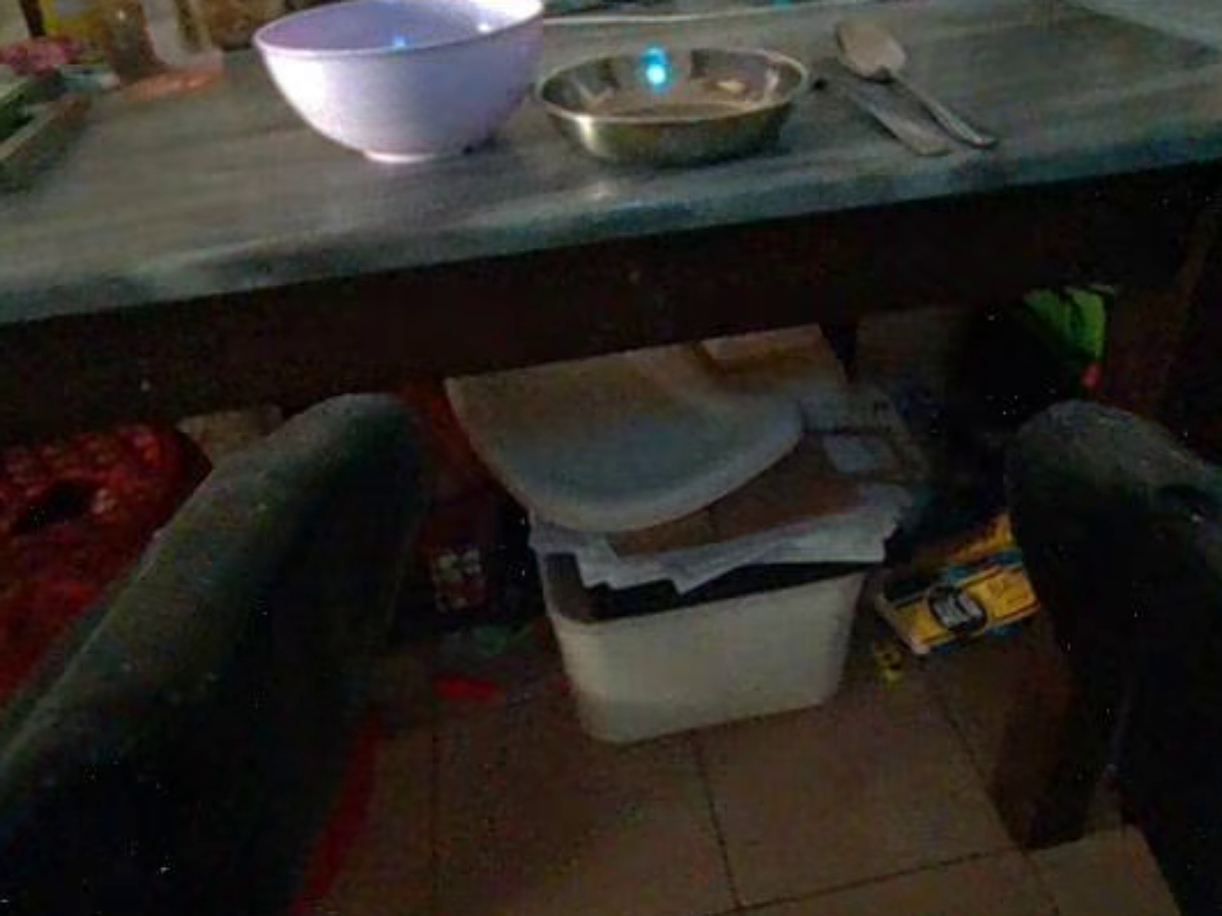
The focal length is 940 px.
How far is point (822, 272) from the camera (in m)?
0.473
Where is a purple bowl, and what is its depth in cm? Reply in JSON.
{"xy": [399, 63], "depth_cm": 42.4}
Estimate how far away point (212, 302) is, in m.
0.421
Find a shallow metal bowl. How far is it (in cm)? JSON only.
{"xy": [675, 97], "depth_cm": 52.7}
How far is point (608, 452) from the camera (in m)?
0.858
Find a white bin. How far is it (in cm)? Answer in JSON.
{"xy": [700, 624], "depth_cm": 92.4}
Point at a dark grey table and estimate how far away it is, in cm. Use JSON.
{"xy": [196, 233], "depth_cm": 42.9}
